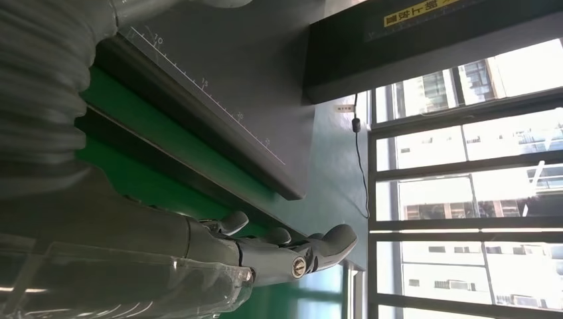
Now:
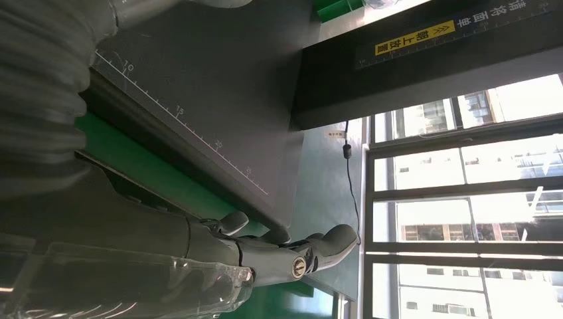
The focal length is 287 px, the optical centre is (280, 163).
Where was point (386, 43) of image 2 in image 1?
[394, 14]
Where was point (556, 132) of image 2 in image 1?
[557, 106]
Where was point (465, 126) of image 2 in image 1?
[467, 103]
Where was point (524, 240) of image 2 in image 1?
[524, 215]
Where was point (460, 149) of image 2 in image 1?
[461, 127]
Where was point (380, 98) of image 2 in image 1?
[387, 69]
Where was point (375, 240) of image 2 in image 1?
[378, 219]
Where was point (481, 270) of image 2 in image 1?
[482, 245]
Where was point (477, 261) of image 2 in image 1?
[478, 236]
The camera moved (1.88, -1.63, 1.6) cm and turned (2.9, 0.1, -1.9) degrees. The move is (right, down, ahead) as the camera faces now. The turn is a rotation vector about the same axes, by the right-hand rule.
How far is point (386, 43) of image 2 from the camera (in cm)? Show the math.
In image 1: (394, 14)
Lens distortion: small
With the camera's turn undone = (394, 14) rotated by (-2.9, -0.1, 1.9) degrees = (395, 36)
Parallax in x = 395 - 386 = 9 px, too small to triangulate
Depth ≈ 37.2 cm
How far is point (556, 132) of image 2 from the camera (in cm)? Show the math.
In image 1: (557, 106)
Lens distortion: small
With the camera's turn undone = (557, 106) rotated by (-2.9, -0.1, 1.9) degrees = (555, 130)
Parallax in y = 130 - 132 = -2 px, too small to triangulate
Depth ≈ 244.6 cm
